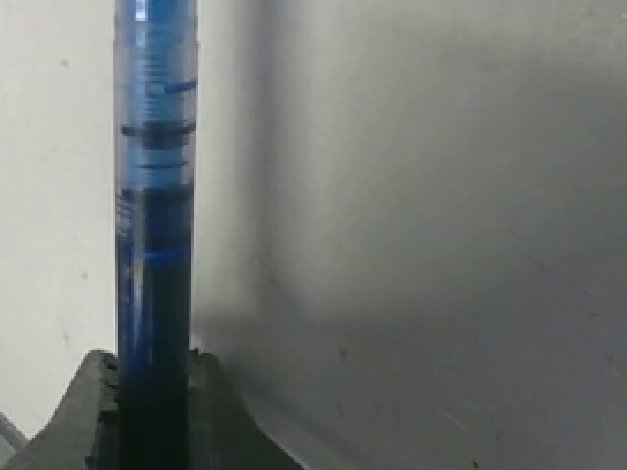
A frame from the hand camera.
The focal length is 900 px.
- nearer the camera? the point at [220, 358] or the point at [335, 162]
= point at [335, 162]
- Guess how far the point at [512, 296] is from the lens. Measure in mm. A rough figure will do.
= 103
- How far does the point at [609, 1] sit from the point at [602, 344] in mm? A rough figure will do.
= 34
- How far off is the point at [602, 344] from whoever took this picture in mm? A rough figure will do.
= 97
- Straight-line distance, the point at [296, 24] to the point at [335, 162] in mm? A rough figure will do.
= 18
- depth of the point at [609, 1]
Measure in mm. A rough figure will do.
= 86
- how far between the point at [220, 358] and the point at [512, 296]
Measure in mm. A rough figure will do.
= 59
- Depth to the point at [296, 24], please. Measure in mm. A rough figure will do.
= 113
